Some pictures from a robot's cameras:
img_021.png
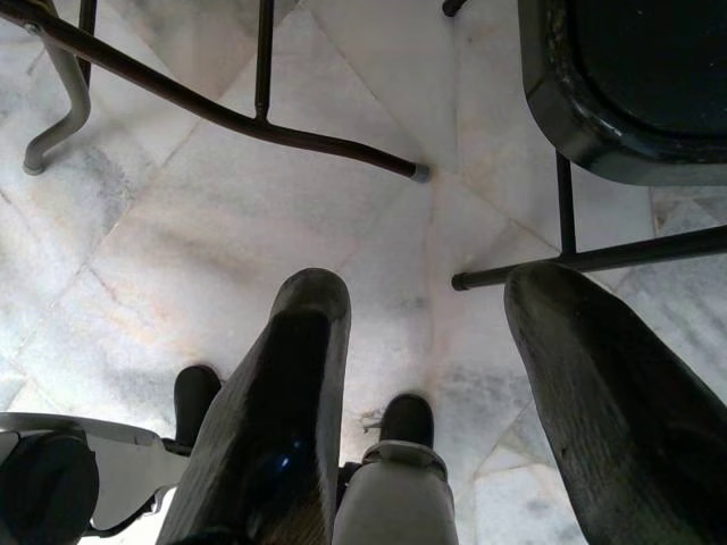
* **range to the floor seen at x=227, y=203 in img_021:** 689 millimetres.
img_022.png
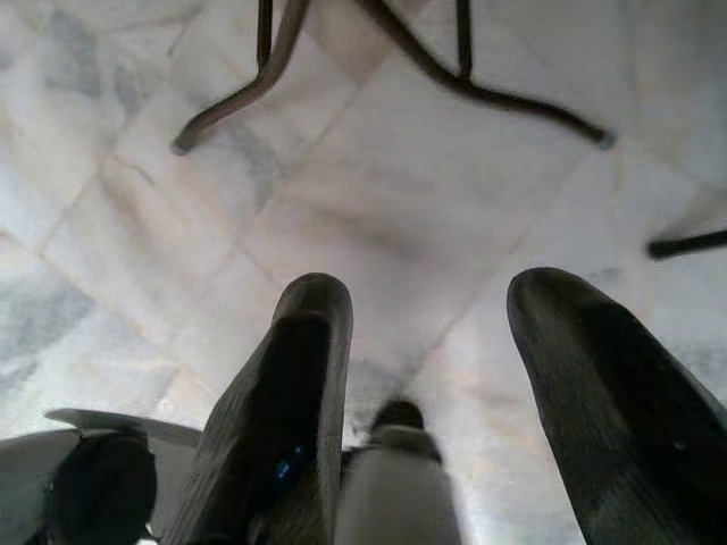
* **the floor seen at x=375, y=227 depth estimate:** 661 millimetres.
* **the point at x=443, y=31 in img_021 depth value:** 690 millimetres.
